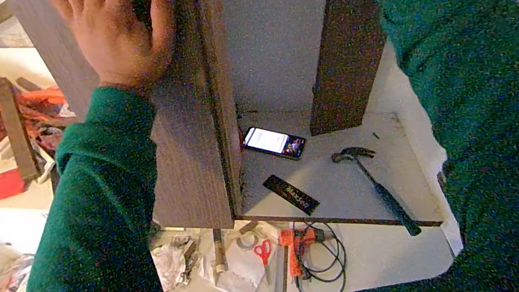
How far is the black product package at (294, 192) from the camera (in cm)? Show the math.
Edges: (267, 178), (315, 209)
Physical size across the view ≈ 13.4 cm
Apparent size = √((315 - 267)² + (209 - 178)²) = 57 px
Focal length ≈ 280 px
Distance = focal length × physical size / apparent size = 280 × 13.4 / 57 = 65.8 cm
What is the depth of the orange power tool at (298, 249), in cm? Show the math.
Edges: (278, 238), (332, 238)
Physical size across the view ≈ 21.5 cm
Apparent size = 332 - 278 = 54 px
Distance = focal length × physical size / apparent size = 280 × 21.5 / 54 = 111.5 cm
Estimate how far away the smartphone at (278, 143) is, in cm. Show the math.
Edges: (244, 136), (303, 149)
Physical size across the view ≈ 16.3 cm
Apparent size = √((303 - 244)² + (149 - 136)²) = 60 px
Distance = focal length × physical size / apparent size = 280 × 16.3 / 60 = 76.1 cm
